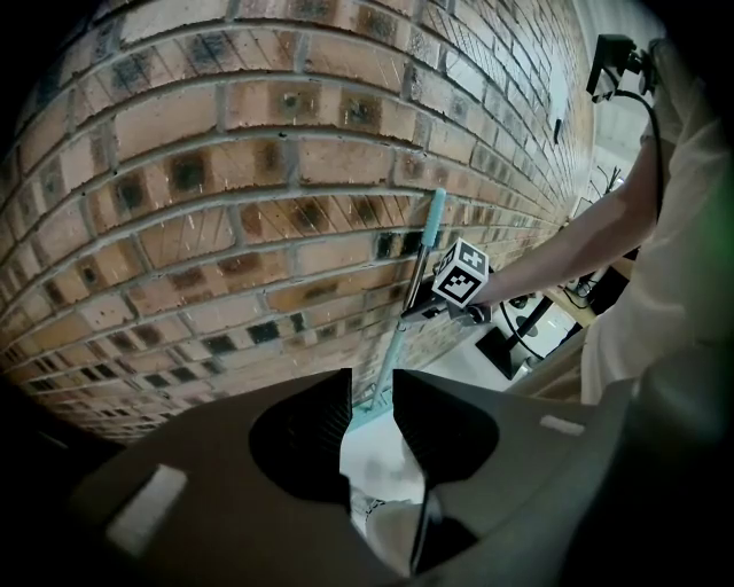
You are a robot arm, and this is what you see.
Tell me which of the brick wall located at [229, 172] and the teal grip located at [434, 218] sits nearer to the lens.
The brick wall
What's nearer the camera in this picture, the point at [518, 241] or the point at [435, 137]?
The point at [435, 137]
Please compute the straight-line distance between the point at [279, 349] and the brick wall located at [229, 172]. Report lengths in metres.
About 0.298 m
